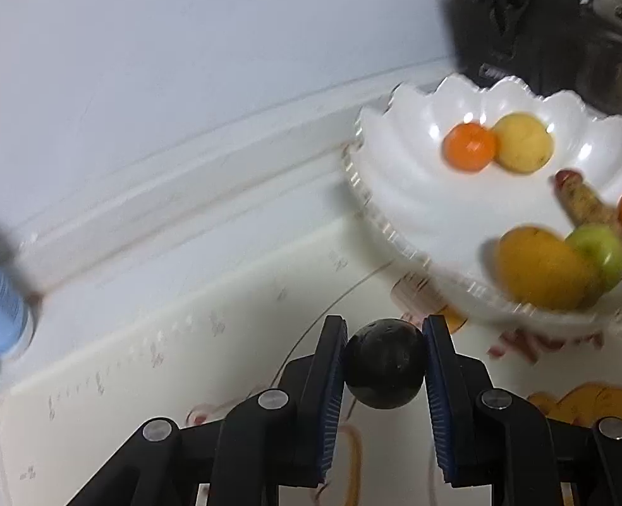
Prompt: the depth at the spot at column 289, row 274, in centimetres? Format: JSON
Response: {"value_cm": 28.3}

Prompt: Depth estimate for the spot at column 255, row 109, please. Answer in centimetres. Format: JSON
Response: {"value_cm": 33.5}

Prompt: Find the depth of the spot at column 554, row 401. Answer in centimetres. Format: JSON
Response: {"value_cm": 18.5}

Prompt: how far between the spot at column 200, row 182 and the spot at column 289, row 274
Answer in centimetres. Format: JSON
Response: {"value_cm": 12.4}

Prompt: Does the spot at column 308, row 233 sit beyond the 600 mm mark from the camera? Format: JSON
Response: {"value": false}

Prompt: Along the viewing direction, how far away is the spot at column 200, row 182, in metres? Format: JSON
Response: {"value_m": 0.333}

